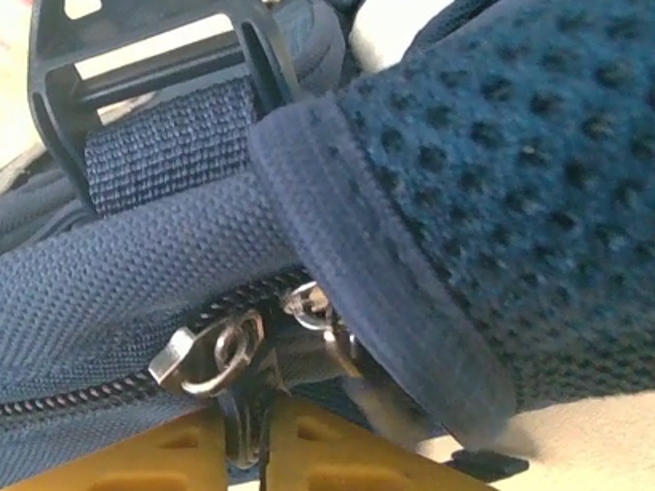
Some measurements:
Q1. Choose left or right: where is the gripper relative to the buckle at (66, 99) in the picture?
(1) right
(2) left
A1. (1)

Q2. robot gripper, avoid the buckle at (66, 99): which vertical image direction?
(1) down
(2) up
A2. (1)

